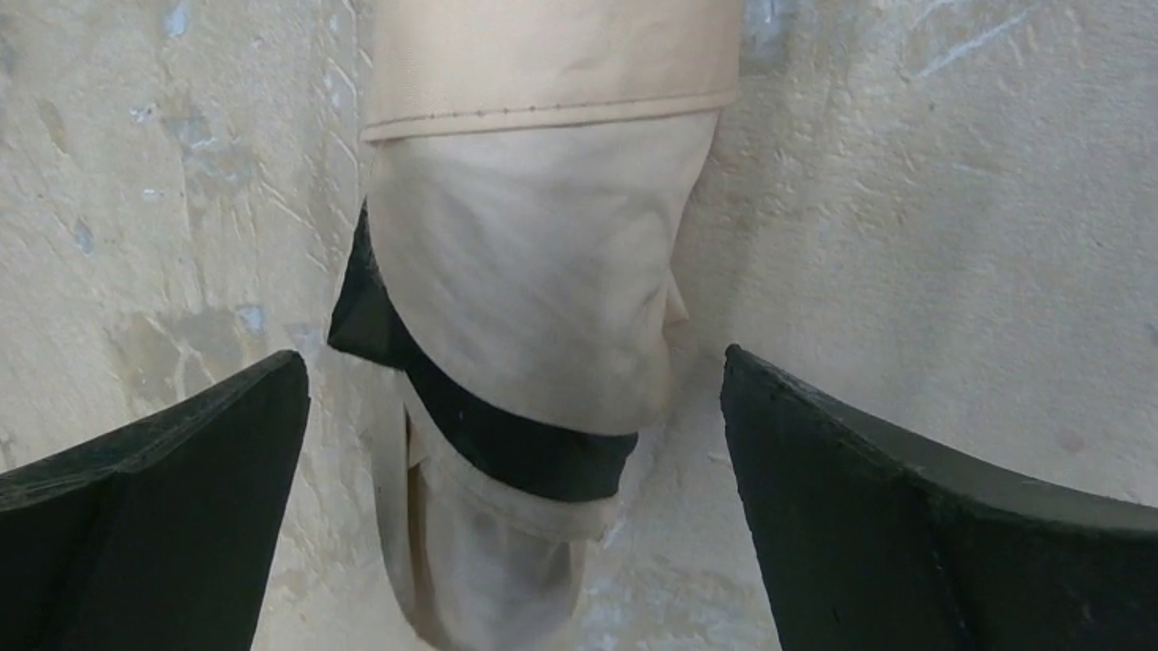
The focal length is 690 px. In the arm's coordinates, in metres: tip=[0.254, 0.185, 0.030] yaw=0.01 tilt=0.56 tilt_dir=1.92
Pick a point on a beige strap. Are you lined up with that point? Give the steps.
Beige strap: pixel (560, 2)
Going straight down, the gripper lands at: (511, 402)
Offset right in the image ≈ 0.016 m
Offset up in the image ≈ 0.077 m
Image right, in the arm's axes = (cos(yaw), sin(yaw)) = (cos(0.01), sin(0.01)) = (1.000, 0.010)
Image up, in the arm's axes = (-sin(yaw), cos(yaw)) = (-0.010, 1.000)
Move = offset right × image right + offset up × image up = 0.016 × (1.000, 0.010) + 0.077 × (-0.010, 1.000) = (0.015, 0.077) m
New position = tip + move = (0.254, 0.185) + (0.015, 0.077) = (0.269, 0.262) m
Distance to move = √(0.015² + 0.077²) = 0.078 m
Lined up (within 0.02 m)? 0.078 ≥ 0.02, so no
